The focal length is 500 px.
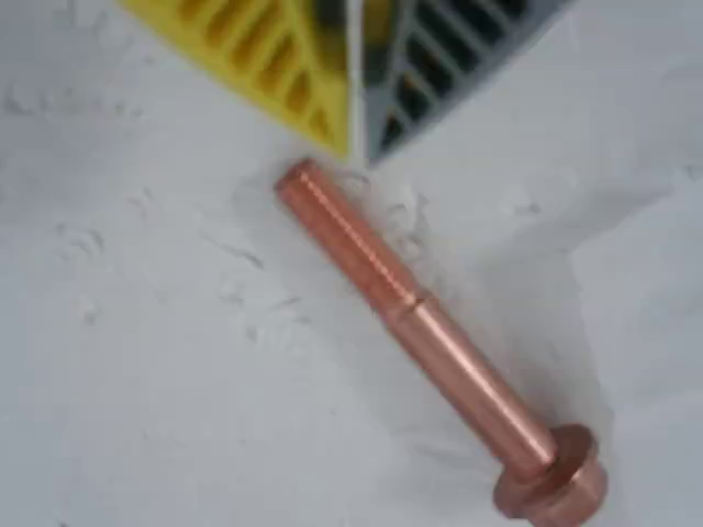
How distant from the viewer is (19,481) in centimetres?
16.4

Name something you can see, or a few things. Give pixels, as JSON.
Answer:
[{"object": "copper bolt", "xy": [430, 342]}]

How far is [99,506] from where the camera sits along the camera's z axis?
0.159 meters
